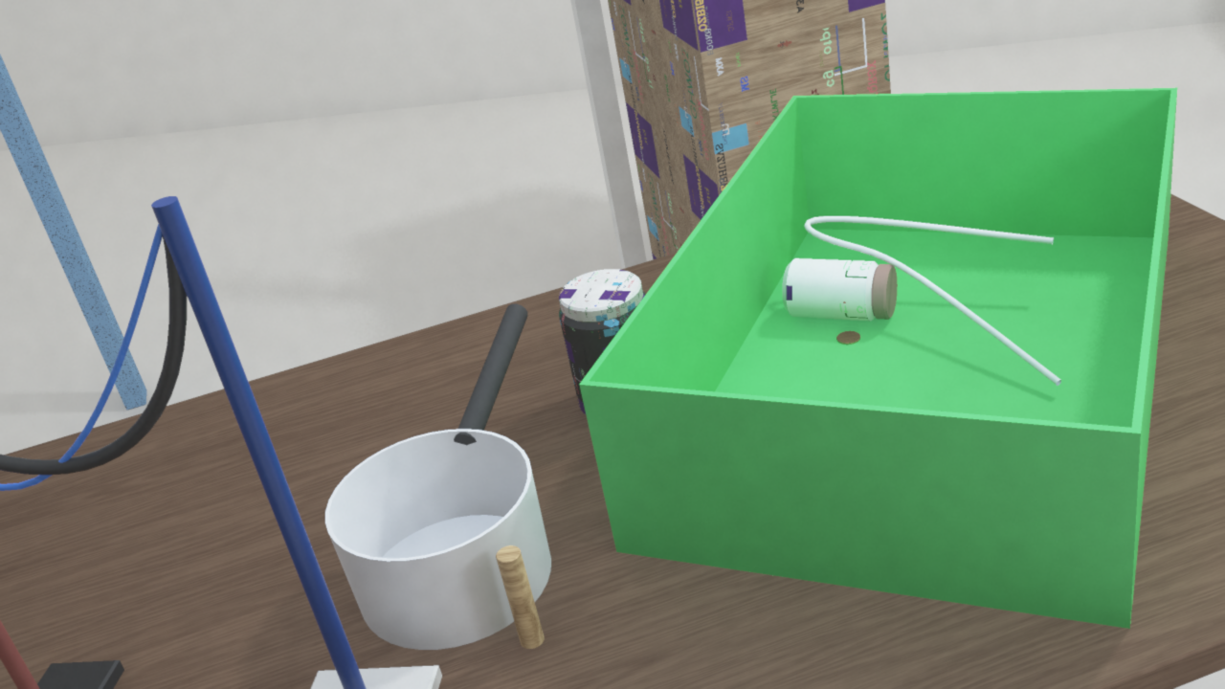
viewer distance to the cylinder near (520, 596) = 0.93 m
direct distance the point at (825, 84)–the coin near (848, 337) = 1.12 m
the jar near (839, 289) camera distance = 1.25 m
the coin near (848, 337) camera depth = 1.25 m
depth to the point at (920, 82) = 3.82 m
